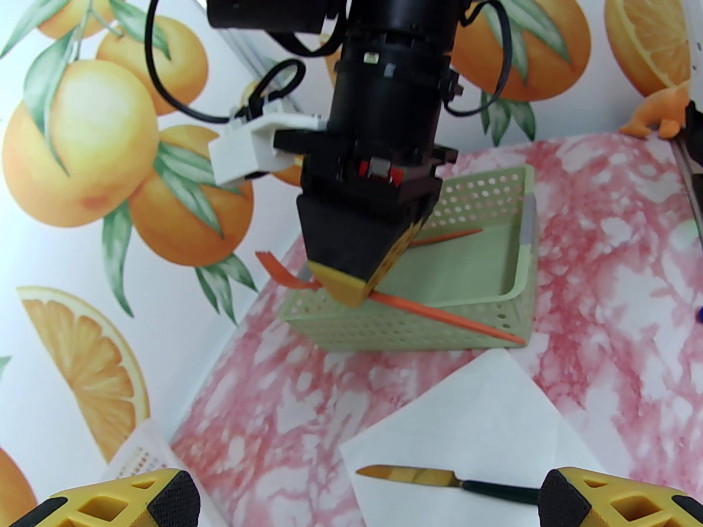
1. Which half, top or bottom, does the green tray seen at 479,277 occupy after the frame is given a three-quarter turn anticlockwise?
bottom
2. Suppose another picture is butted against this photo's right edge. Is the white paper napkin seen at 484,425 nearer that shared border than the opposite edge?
yes
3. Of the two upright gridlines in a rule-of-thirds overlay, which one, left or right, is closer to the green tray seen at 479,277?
right
